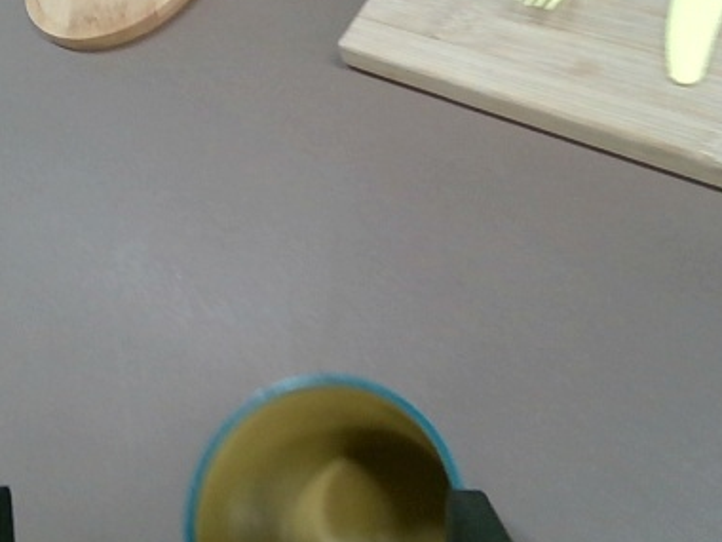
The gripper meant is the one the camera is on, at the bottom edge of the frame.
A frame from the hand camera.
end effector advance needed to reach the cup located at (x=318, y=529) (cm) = 10.7
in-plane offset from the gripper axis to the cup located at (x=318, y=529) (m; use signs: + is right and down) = (0.026, 0.051)
